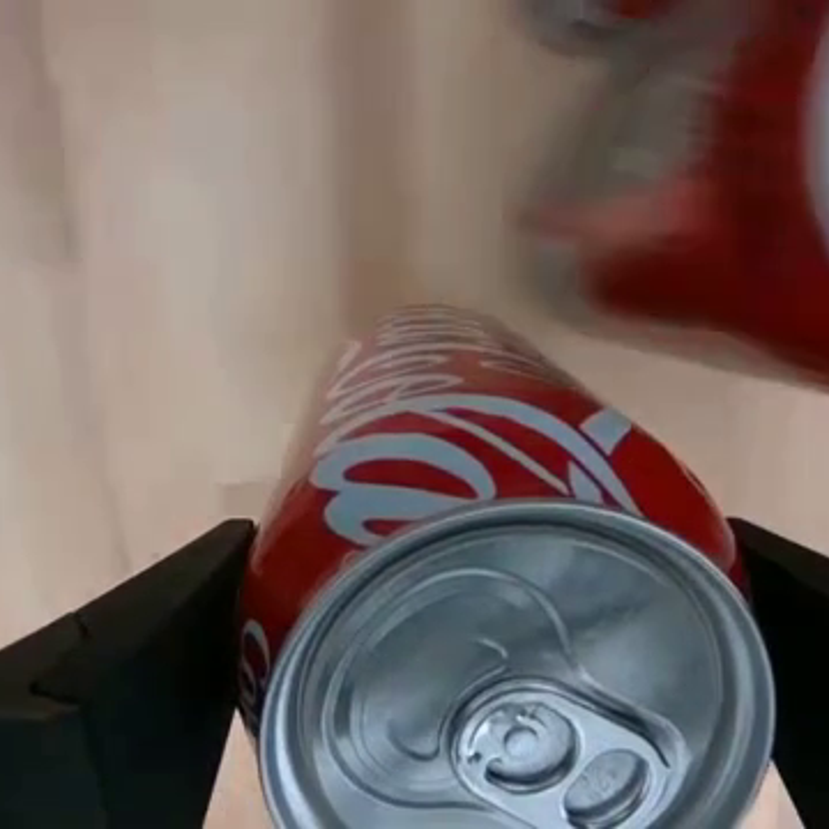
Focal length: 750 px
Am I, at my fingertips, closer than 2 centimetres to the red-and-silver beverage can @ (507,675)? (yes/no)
No

